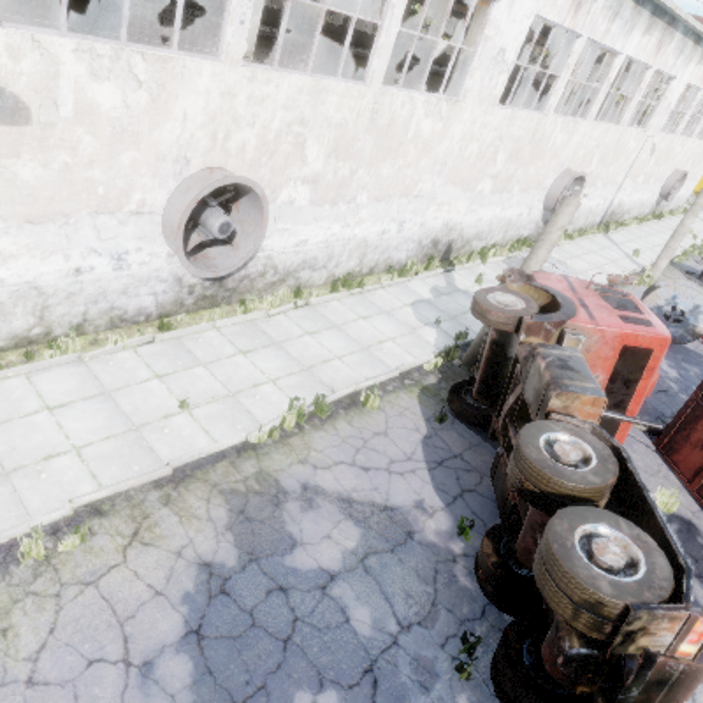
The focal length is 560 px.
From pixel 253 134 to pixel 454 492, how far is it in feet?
25.8

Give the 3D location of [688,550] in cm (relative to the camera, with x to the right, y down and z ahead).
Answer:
(622, 365, 1124)

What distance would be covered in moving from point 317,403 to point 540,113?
47.7 feet

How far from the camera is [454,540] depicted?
9.57m

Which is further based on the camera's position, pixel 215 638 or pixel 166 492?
pixel 166 492

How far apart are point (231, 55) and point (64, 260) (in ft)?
15.4

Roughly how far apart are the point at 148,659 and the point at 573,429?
6.15 metres

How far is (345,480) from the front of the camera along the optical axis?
9869mm

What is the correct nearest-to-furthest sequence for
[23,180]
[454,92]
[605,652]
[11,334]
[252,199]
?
[605,652] < [23,180] < [11,334] < [252,199] < [454,92]

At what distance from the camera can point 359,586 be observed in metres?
8.30

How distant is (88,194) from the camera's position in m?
9.11

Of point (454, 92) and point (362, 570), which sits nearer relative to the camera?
point (362, 570)

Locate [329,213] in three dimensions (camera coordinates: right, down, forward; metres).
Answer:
(-0.59, -3.55, 14.05)

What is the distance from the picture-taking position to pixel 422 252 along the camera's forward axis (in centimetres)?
1874

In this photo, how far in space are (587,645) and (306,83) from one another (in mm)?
10398

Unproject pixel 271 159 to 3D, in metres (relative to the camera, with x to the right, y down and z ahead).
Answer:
(-1.73, -4.12, 11.59)

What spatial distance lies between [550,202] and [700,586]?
54.9 ft

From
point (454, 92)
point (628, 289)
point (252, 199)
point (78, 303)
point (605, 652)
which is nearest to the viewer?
point (605, 652)

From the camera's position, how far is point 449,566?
9097 mm

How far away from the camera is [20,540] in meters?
7.18

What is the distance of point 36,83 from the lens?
7542 millimetres

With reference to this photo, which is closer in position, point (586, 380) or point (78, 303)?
point (586, 380)

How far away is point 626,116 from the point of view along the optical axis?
25255 mm
